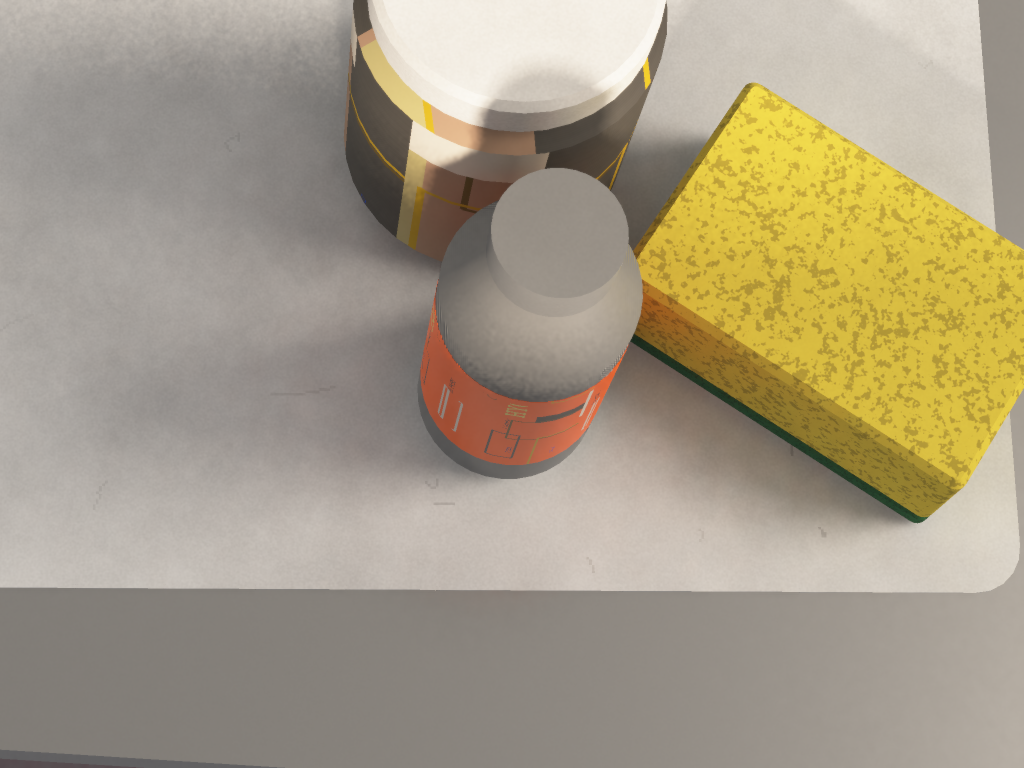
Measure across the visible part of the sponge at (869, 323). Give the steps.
Physical span ≈ 10.2 cm
Opposite edges: (671, 195), (1008, 412)
Span in pixels = √((1008 − 671)² + (412 − 195)²) = 401 px
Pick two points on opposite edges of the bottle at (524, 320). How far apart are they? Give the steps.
Physical span ≈ 4.5 cm
Opposite edges: (436, 289), (622, 356)
Span in pixels = √((622 − 436)² + (356 − 289)²) = 198 px
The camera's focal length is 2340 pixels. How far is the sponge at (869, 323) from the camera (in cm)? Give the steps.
Depth = focal length × physical span / span in pixels = 2340 × 10.2 / 401 = 59.5 cm
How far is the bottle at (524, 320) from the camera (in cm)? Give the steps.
Depth = focal length × physical span / span in pixels = 2340 × 4.5 / 198 = 53.2 cm
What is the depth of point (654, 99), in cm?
65.1
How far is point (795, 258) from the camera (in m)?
0.598
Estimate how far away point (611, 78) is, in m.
0.536
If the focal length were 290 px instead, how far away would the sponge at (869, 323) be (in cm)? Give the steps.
Depth = focal length × physical span / span in pixels = 290 × 10.2 / 401 = 7.4 cm
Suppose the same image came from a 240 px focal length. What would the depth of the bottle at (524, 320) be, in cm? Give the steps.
Depth = focal length × physical span / span in pixels = 240 × 4.5 / 198 = 5.5 cm
